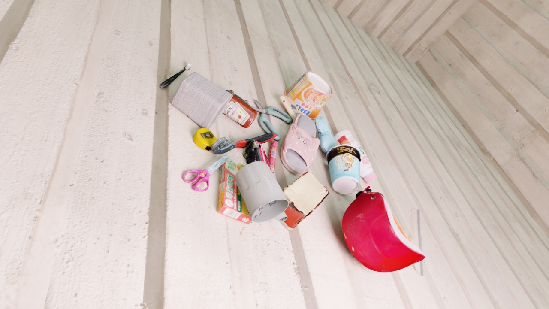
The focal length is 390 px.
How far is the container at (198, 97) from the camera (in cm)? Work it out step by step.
Opposite edges: (179, 86), (221, 113)
Actual size ≈ 12.5 cm
Apparent size = sqrt((221 - 179)^2 + (113 - 86)^2) = 50 px
Distance = focal length * actual size / apparent size = 390 * 12.5 / 50 = 97.5 cm
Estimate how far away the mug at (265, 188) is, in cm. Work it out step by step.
Opposite edges: (252, 162), (275, 218)
Actual size ≈ 13.0 cm
Apparent size = sqrt((275 - 252)^2 + (218 - 162)^2) = 61 px
Distance = focal length * actual size / apparent size = 390 * 13.0 / 61 = 83.1 cm
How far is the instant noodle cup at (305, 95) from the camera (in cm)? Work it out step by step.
Opposite edges: (325, 81), (293, 113)
Actual size ≈ 16.0 cm
Apparent size = sqrt((325 - 293)^2 + (113 - 81)^2) = 45 px
Distance = focal length * actual size / apparent size = 390 * 16.0 / 45 = 138.7 cm
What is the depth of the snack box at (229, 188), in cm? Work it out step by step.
Opposite edges: (230, 159), (238, 220)
Actual size ≈ 13.8 cm
Apparent size = sqrt((238 - 230)^2 + (220 - 159)^2) = 62 px
Distance = focal length * actual size / apparent size = 390 * 13.8 / 62 = 86.8 cm
